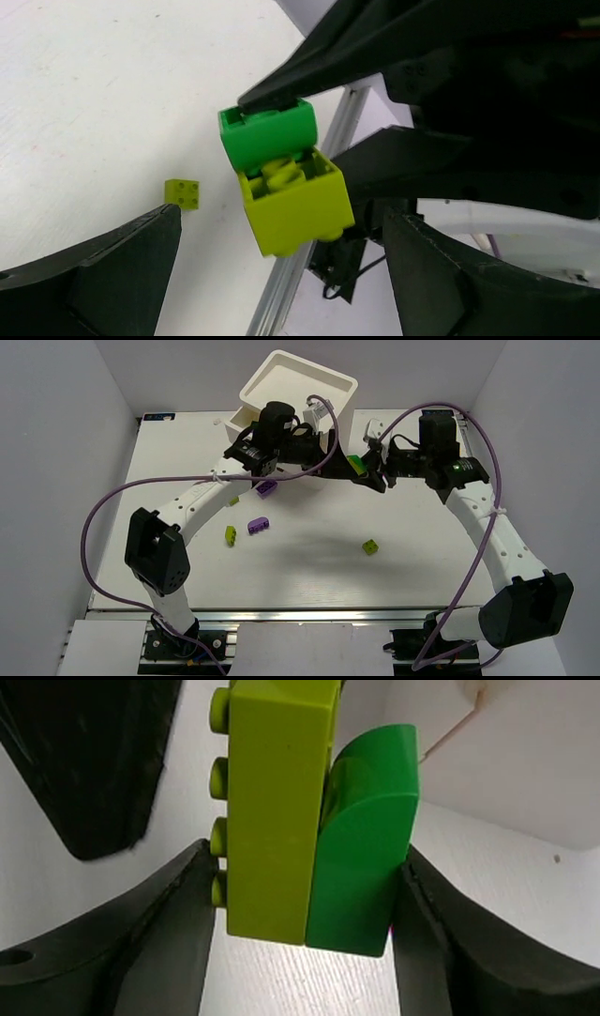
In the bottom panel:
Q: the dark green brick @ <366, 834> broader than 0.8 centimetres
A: Yes
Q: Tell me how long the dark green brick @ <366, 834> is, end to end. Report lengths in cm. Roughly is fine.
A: About 5 centimetres.
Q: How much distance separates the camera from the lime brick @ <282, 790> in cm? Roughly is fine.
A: About 11 centimetres from the camera.
